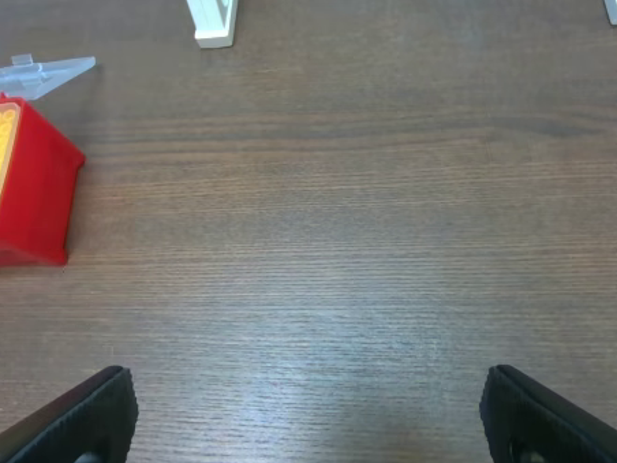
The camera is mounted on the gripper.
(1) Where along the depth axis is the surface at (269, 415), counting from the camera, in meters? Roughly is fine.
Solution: 0.23 meters
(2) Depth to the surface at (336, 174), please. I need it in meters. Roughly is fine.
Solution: 0.28 meters
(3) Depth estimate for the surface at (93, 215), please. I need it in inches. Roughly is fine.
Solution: 11 inches
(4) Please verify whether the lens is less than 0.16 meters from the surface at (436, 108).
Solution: No
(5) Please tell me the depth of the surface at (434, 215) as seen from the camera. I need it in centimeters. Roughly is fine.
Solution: 26 centimeters
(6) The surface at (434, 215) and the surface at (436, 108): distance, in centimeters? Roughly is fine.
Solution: 7 centimeters
